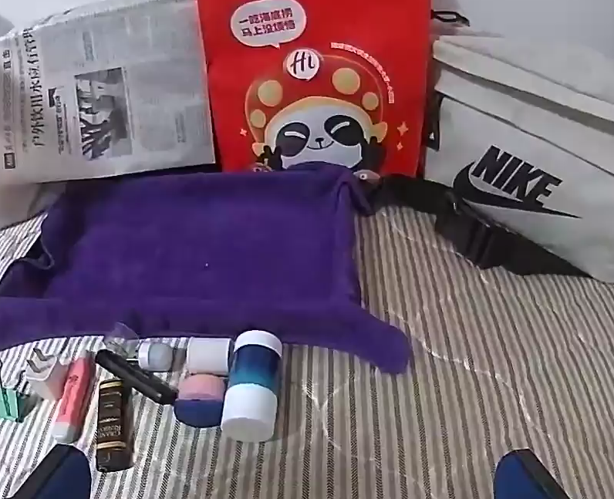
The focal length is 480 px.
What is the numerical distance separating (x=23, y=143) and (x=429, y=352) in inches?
18.53

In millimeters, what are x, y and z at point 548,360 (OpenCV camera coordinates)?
(199, 85, 345)

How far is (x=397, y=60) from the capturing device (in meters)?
0.449

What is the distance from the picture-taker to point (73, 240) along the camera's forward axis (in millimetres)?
491

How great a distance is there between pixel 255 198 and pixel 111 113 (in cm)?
19.4

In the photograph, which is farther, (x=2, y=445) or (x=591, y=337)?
(x=591, y=337)

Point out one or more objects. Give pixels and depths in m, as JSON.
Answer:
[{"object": "black-gold bar", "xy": [116, 421], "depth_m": 0.307}, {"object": "purple towel", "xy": [199, 268], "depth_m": 0.444}, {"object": "pink tube", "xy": [74, 398], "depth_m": 0.324}, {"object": "red paper bag", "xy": [314, 68], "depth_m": 0.462}, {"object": "black stick", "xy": [136, 375], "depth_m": 0.334}, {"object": "blue-white bottle", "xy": [254, 383], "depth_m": 0.305}]

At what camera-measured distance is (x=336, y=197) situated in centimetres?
48.4

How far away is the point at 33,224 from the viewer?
54.6 centimetres

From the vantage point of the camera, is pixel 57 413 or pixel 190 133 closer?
pixel 57 413

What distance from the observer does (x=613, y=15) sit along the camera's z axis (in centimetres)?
46.7

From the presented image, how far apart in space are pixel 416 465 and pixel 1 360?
0.374 metres

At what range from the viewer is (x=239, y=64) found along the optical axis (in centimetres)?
46.6

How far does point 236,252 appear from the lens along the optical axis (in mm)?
460

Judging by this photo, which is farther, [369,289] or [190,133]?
[190,133]

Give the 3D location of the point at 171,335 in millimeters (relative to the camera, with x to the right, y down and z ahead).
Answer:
(-112, 69, 376)

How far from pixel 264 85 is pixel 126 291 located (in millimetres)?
251

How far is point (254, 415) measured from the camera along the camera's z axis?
0.288 metres
